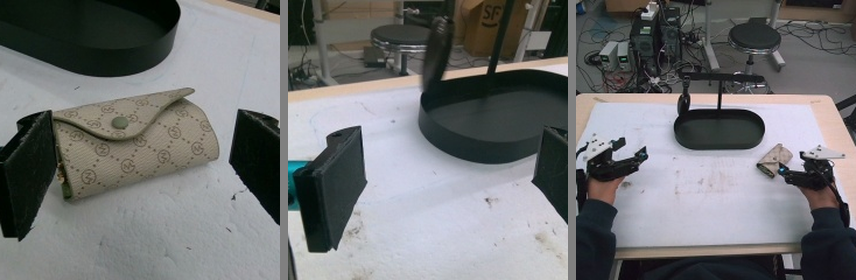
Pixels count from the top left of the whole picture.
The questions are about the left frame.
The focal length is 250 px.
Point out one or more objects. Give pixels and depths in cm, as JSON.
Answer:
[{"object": "beige monogram-patterned fold-over key pouch", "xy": [135, 142], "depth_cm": 15.7}]

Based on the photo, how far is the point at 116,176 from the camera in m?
0.151

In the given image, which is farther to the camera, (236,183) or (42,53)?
(42,53)

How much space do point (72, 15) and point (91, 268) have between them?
0.878 ft

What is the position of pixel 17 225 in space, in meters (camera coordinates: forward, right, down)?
(0.072, -0.036, 0.025)

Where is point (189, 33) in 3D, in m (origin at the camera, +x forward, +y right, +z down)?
(0.292, 0.056, -0.122)

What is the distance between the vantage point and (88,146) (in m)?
0.151

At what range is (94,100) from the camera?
8.27 inches

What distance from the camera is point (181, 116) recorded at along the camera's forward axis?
0.174m

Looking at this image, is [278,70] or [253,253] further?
[278,70]

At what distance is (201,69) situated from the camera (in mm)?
253

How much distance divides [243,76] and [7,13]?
264 mm

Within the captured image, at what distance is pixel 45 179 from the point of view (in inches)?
3.70

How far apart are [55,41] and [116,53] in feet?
0.171

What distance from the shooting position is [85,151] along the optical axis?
0.490 ft

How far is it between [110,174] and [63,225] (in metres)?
0.041

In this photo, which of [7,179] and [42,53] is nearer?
[7,179]

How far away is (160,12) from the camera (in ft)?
0.968
